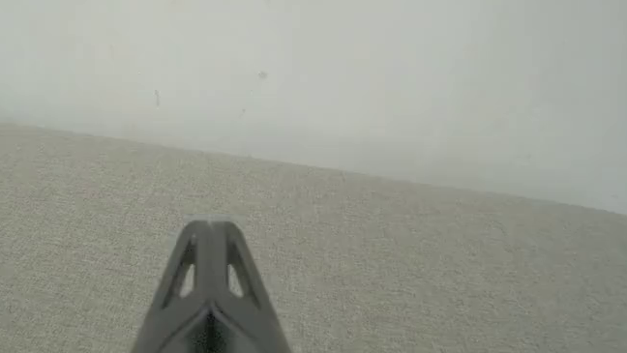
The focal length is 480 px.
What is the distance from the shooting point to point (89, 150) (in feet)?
1.311

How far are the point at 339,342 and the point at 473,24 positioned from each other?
345 millimetres

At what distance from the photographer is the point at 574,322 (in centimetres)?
35.4

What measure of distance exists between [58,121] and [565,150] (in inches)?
22.66

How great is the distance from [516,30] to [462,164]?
0.151 metres

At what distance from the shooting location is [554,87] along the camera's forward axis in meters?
0.526

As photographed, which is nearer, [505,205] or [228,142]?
[505,205]

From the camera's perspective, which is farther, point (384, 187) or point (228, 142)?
point (228, 142)

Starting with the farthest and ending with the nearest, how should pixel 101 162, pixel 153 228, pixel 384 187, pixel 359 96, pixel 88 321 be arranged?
pixel 359 96 → pixel 384 187 → pixel 101 162 → pixel 153 228 → pixel 88 321

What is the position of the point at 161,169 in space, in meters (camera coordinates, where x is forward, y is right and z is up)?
(0.397, -0.131, 0.006)

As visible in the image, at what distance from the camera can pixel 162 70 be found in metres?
0.508

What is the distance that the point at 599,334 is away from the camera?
35.1 centimetres

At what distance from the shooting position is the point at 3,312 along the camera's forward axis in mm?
240

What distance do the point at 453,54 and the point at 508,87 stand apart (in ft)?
0.221

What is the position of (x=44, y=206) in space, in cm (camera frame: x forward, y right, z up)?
(32.1, -19.7, -2.3)

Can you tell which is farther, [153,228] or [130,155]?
[130,155]

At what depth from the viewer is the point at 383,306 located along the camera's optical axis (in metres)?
0.319

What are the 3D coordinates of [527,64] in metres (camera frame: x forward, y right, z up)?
(0.512, 0.205, 0.110)

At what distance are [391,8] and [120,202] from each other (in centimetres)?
31.5

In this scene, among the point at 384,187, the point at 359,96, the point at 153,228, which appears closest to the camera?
the point at 153,228

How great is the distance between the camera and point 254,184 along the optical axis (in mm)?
411

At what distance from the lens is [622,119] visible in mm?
544

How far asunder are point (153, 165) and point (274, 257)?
0.147 metres
